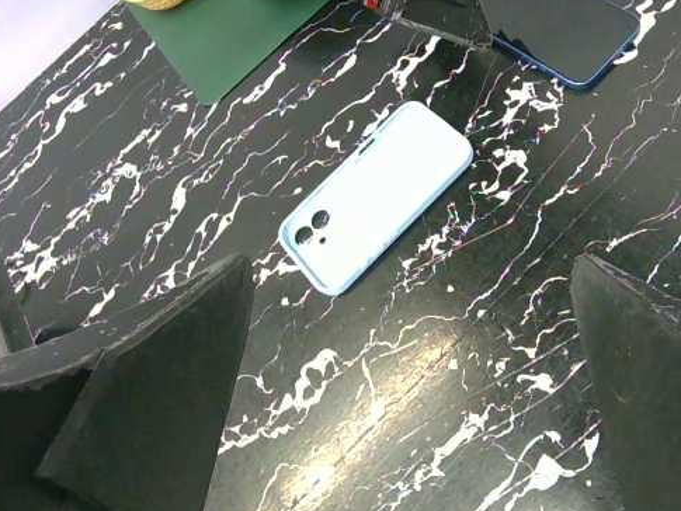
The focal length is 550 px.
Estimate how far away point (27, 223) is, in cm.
54.1
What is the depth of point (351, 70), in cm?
47.8
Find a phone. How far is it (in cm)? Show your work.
Location: (344, 225)
Opposite edges: (301, 268), (446, 124)
Apparent span = √((446 - 301)² + (268 - 124)²) = 204 px
True span ≈ 15.2 cm
Distance = focal length × true span / apparent span = 550 × 15.2 / 204 = 41.0 cm
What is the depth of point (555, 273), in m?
0.35
